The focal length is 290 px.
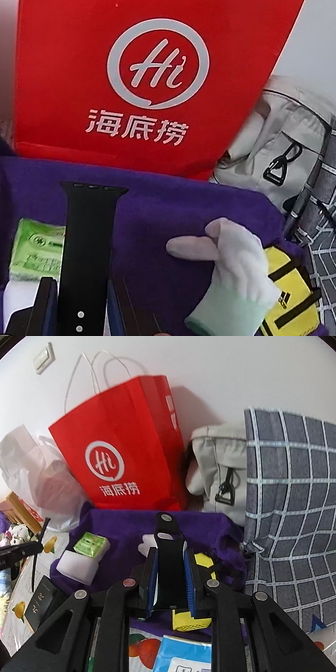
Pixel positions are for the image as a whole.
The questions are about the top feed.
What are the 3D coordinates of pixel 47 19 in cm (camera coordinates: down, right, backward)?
(-11.1, -7.7, -18.0)

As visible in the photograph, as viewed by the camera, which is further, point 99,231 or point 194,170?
point 194,170

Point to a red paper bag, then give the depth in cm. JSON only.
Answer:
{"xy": [133, 47], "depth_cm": 21.4}

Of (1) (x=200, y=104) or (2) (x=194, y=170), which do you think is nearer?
(1) (x=200, y=104)

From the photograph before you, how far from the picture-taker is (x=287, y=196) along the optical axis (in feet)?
1.282

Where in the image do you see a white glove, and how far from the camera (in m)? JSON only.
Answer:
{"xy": [233, 276], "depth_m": 0.274}

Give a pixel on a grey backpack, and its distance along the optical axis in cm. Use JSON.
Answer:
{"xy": [276, 138], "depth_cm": 36.2}

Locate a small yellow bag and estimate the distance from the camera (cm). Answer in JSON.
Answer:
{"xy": [288, 309], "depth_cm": 26.9}

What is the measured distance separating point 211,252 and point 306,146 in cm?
19.3

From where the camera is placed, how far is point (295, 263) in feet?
1.004

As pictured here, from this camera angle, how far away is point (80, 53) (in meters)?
0.207

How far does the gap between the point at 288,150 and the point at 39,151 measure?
301 mm

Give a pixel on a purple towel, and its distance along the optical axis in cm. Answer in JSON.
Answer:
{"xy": [157, 209], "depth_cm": 32.1}

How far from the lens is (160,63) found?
230 mm

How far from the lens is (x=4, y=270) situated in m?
0.189

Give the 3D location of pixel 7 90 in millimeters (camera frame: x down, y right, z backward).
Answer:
(-100, -184, -303)

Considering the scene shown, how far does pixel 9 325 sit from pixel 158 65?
0.212 metres

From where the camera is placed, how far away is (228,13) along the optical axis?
0.213m

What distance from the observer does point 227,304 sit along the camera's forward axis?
0.874 feet

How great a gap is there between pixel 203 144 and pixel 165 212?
0.281 ft

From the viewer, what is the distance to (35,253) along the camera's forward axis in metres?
0.202

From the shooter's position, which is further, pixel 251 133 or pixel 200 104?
pixel 251 133

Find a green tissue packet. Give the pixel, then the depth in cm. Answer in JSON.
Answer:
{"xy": [38, 252], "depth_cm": 20.3}
